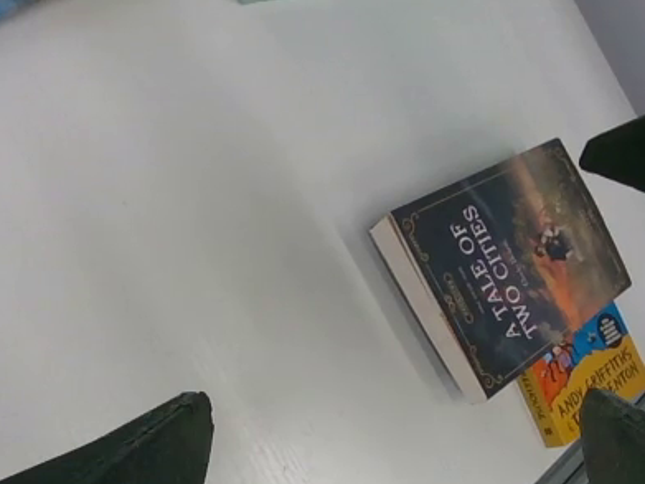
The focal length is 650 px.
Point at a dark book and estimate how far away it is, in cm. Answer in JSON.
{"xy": [503, 261], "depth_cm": 48.7}
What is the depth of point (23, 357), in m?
0.335
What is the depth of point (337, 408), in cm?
42.7
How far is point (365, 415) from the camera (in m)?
0.437
